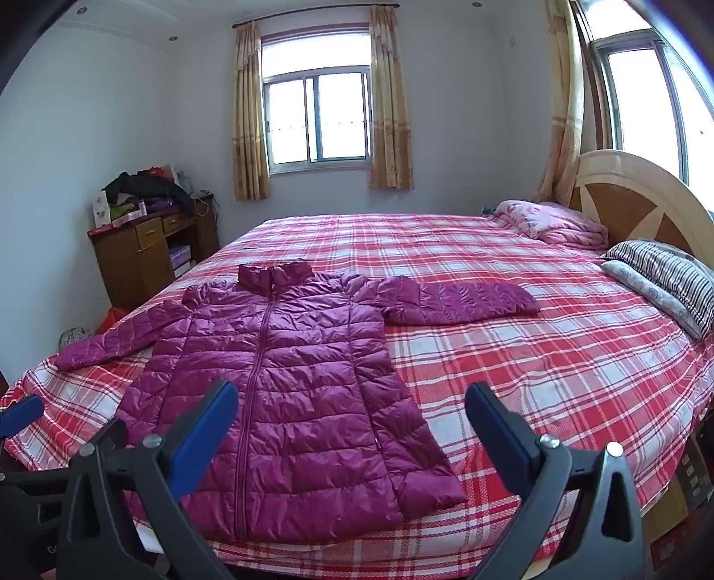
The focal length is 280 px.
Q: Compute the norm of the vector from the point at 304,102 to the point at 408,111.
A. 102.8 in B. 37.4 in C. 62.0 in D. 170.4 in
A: B
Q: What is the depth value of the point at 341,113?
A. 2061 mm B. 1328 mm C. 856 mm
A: A
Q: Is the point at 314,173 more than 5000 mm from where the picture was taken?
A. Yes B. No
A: B
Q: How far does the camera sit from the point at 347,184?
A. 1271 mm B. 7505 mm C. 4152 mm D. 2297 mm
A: D
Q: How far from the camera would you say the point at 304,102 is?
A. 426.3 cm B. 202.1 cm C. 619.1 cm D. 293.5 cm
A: B
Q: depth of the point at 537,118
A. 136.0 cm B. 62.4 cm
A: A
